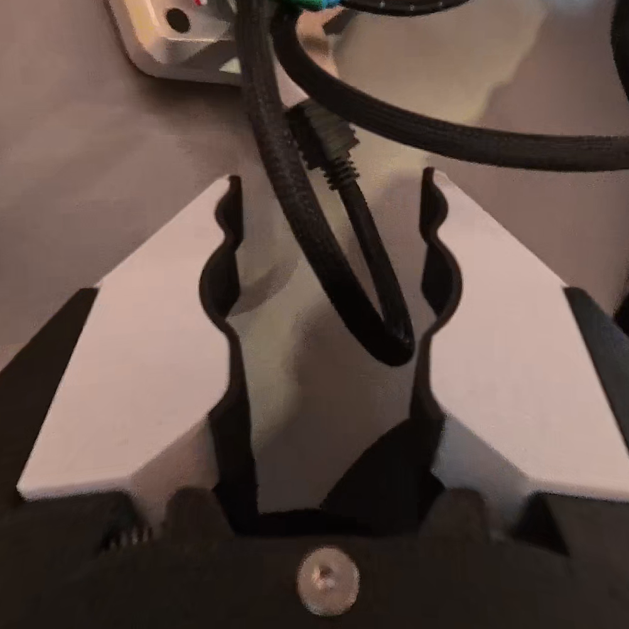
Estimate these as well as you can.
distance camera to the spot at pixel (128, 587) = 2 inches.
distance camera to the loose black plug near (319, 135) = 6 inches.
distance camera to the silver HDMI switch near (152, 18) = 5 inches.
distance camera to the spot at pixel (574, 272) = 12 inches.
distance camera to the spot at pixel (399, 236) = 8 inches.
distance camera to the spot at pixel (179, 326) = 3 inches.
